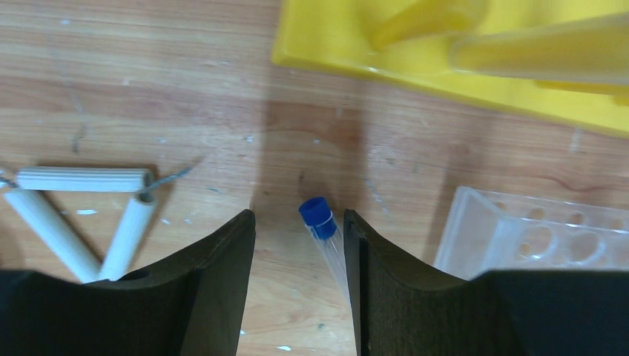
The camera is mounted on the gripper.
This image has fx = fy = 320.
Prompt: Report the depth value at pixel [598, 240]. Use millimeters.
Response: Estimated at 151 millimeters.

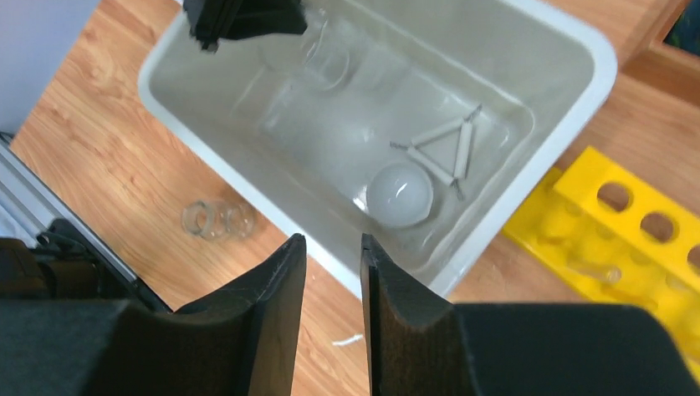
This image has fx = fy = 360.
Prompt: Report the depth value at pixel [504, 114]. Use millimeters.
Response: Estimated at 351 millimeters.

